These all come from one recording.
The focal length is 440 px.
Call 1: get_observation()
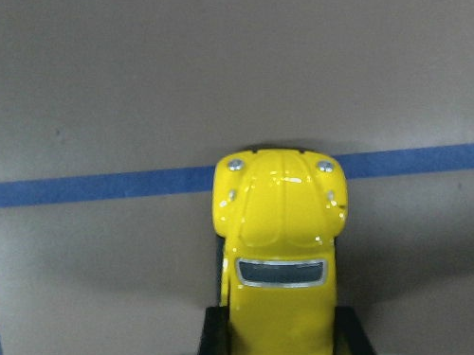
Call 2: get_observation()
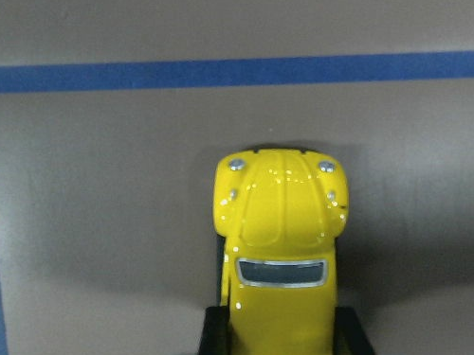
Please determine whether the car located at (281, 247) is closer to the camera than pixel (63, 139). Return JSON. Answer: {"value": true}
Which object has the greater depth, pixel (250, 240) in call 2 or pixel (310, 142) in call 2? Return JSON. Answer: {"value": "pixel (310, 142) in call 2"}
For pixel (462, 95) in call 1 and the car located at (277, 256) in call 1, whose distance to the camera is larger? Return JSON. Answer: {"value": "pixel (462, 95) in call 1"}
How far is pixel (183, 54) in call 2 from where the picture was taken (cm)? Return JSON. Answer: {"value_cm": 16.8}
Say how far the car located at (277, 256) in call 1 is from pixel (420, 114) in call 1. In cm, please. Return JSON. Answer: {"value_cm": 8.1}
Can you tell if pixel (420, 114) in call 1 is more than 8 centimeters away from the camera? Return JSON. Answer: {"value": true}
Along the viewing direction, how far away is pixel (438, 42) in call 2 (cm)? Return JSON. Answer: {"value_cm": 16.4}
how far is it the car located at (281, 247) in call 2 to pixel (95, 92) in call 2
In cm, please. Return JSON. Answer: {"value_cm": 9.3}
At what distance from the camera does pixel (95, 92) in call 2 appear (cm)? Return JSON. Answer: {"value_cm": 17.1}
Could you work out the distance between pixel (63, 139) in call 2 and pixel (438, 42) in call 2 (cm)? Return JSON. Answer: {"value_cm": 15.0}
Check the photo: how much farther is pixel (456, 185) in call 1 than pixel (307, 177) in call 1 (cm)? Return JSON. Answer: {"value_cm": 2.4}
